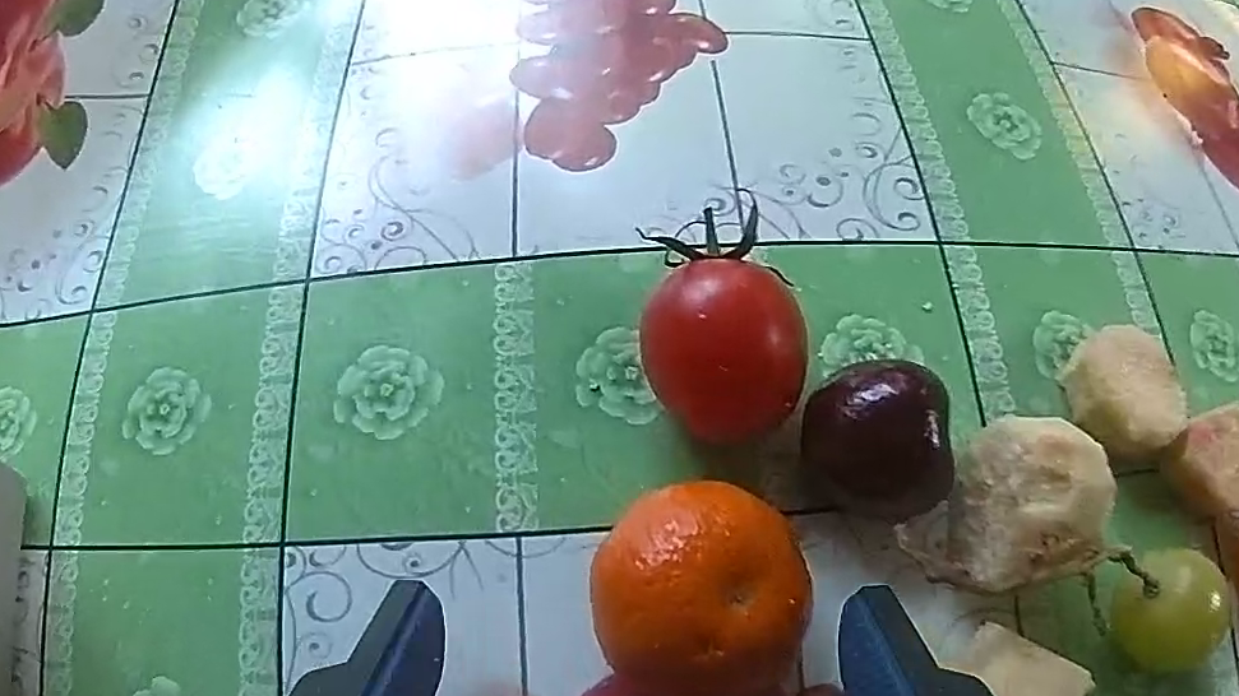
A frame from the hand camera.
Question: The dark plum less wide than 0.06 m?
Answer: yep

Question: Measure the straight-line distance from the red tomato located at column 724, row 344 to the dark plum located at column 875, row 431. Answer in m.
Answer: 0.030 m

